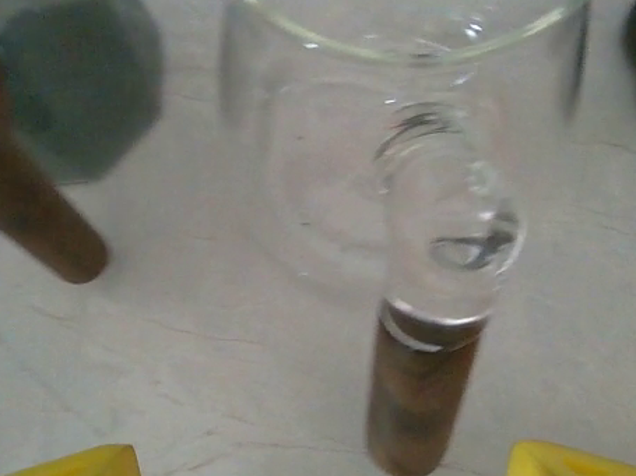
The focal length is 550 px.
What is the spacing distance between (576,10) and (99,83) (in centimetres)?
18.2

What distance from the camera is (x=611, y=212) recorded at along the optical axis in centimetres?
19.4

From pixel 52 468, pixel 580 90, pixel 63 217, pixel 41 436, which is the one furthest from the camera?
pixel 580 90

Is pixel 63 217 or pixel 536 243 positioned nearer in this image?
pixel 63 217

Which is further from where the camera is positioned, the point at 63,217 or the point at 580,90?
the point at 580,90

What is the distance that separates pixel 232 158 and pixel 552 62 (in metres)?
0.13

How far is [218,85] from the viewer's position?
221mm

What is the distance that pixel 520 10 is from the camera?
22.2 cm

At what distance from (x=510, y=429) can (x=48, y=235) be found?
6.03 inches

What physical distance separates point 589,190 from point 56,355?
19.9 cm

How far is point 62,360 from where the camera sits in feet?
0.63

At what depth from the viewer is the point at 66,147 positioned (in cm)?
19.5

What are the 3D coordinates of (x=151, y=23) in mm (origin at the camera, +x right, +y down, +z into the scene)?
(-70, -90, 232)

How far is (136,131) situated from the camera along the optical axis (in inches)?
8.42

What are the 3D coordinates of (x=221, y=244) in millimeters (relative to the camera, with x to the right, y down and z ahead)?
(-35, 3, 201)

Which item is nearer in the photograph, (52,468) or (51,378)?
(52,468)

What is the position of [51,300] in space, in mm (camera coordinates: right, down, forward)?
(-98, 23, 199)

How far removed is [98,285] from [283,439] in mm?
87

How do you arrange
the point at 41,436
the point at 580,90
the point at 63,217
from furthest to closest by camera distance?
1. the point at 580,90
2. the point at 41,436
3. the point at 63,217

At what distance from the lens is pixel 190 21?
9.13 inches

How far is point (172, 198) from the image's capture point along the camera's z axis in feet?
0.68

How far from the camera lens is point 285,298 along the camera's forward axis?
0.19 meters

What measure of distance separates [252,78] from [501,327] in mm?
133
